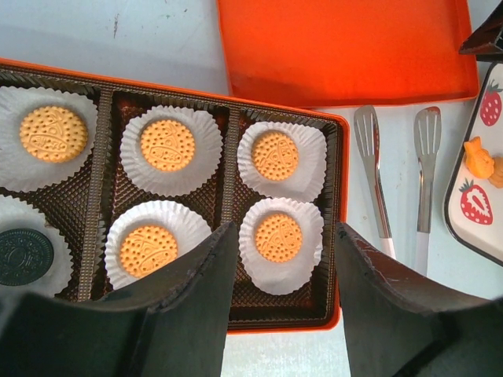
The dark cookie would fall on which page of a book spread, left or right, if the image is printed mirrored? Right
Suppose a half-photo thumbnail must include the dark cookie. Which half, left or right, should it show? Left
